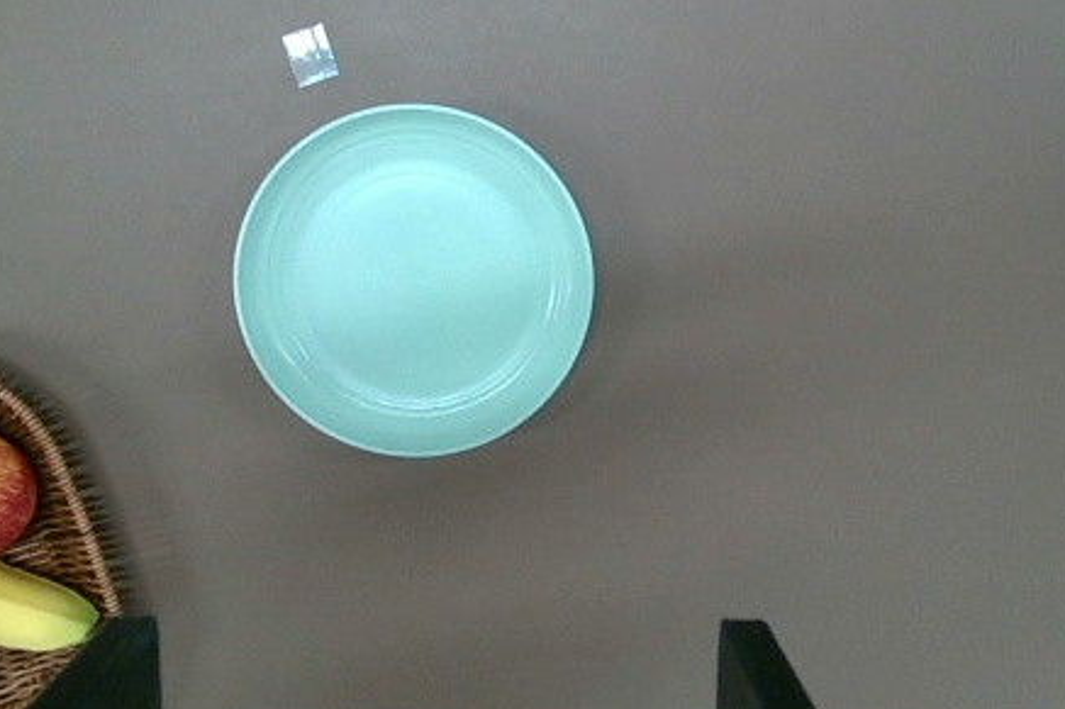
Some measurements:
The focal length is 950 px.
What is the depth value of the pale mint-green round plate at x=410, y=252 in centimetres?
approx. 54 centimeters
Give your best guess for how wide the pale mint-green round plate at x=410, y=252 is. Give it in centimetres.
approx. 20 centimeters
